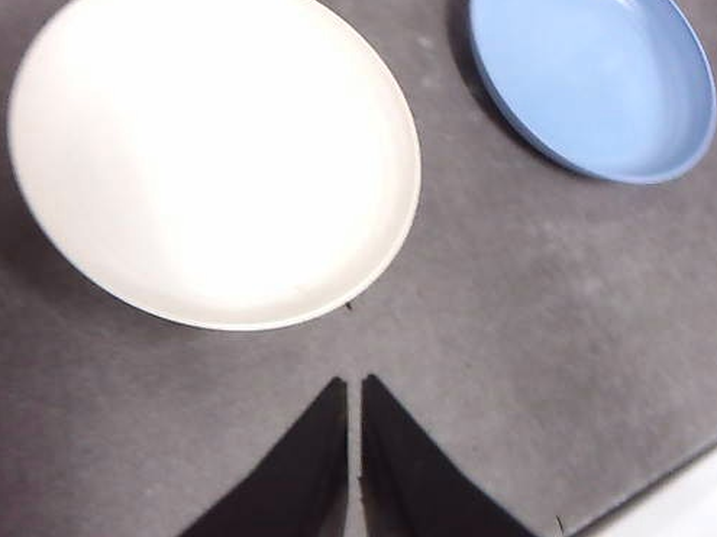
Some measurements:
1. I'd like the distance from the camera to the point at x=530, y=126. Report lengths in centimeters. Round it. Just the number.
40
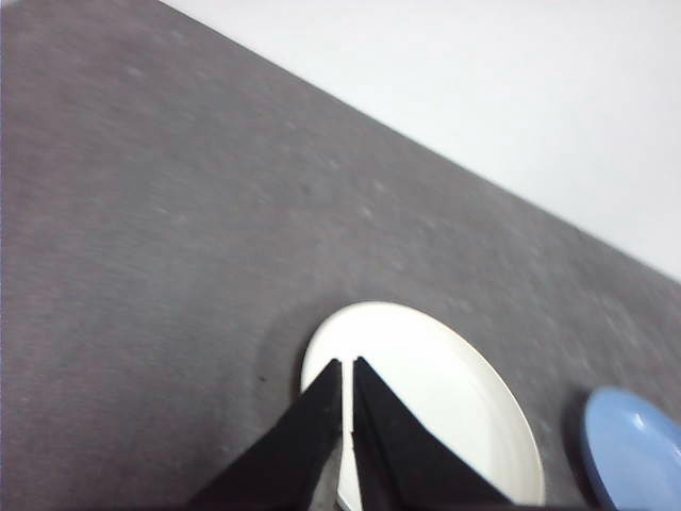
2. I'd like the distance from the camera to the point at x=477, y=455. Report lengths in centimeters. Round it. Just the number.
37
